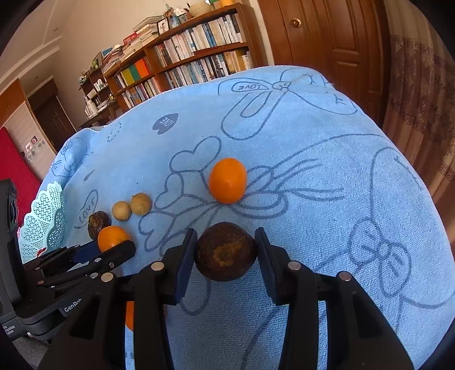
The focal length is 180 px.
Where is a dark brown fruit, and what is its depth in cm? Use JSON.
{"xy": [226, 252], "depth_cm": 10.2}
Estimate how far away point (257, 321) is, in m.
0.094
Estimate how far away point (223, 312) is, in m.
0.105
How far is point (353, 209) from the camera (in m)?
0.124
